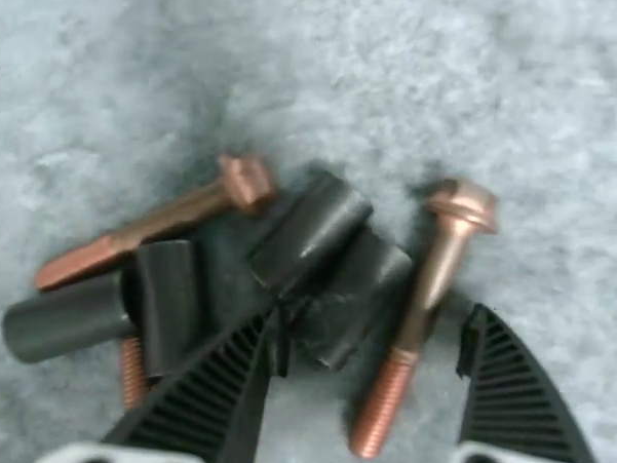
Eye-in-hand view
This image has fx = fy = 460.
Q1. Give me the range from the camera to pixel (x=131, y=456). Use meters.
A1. about 0.072m

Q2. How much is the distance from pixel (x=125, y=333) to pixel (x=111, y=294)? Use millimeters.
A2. about 11mm

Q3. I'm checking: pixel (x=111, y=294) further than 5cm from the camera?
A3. yes

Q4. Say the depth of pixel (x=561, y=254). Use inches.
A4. about 4.7in

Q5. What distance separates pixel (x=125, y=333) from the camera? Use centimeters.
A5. about 12.3cm

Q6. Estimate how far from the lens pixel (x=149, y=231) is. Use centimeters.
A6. about 12.8cm

